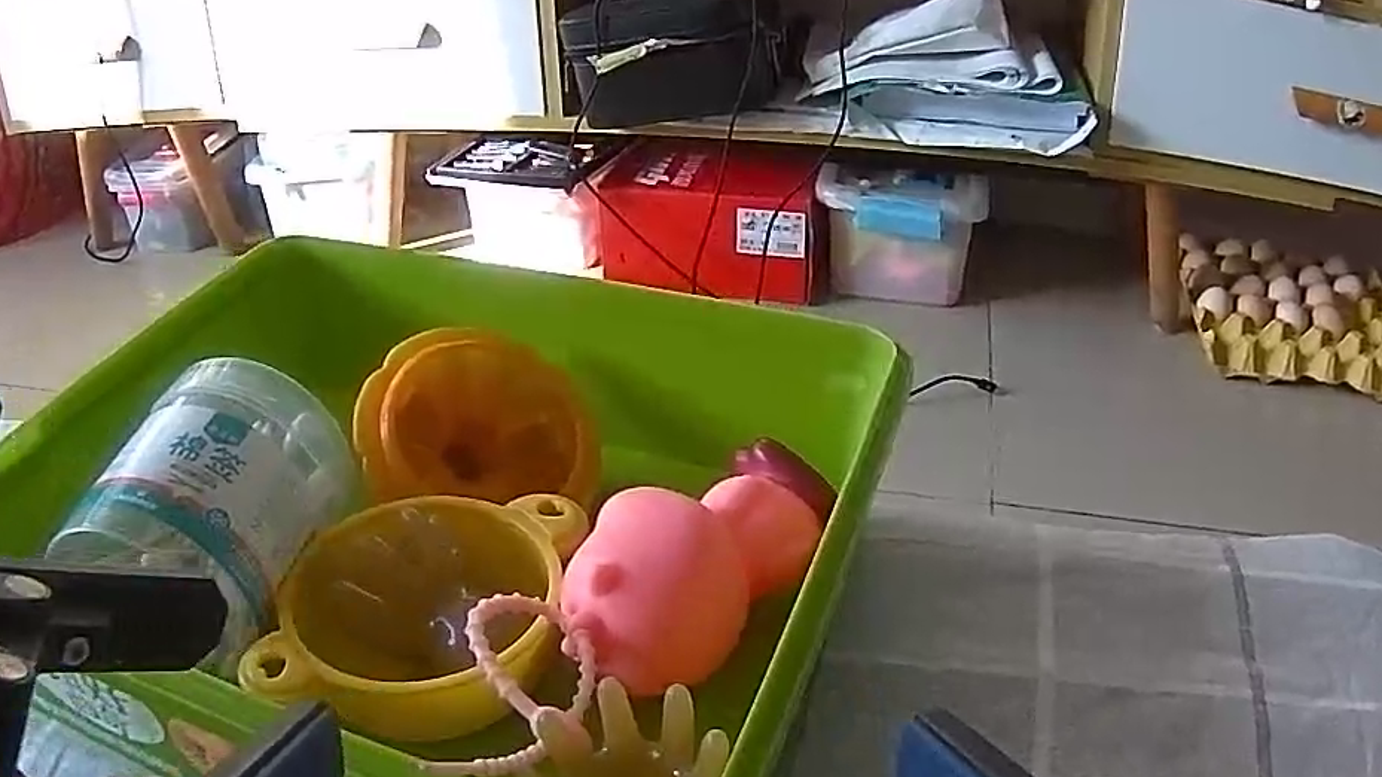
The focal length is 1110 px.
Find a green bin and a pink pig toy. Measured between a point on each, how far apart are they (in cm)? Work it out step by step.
Green bin: at (685, 380), depth ≈ 38.0 cm
Pink pig toy: at (668, 575), depth ≈ 28.3 cm
Difference across the image ≈ 5.9 cm
Depth difference = 38.0 - 28.3 = 9.7 cm
Straight-line distance = √(difference across the image² + depth difference²) = √(5.9² + 9.7²) = 11.4 cm
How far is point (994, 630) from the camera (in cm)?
32.7
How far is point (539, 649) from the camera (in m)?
0.28
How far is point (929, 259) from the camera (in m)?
1.10
